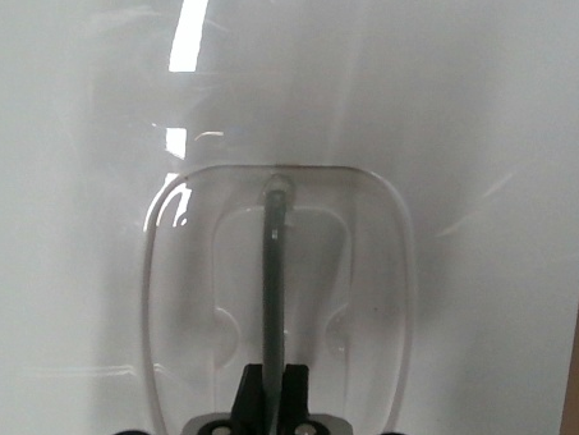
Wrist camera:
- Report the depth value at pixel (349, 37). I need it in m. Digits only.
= 0.172
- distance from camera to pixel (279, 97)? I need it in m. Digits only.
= 0.176
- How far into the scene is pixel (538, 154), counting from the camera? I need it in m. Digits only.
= 0.182
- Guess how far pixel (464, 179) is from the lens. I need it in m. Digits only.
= 0.184
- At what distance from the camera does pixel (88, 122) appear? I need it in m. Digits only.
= 0.176
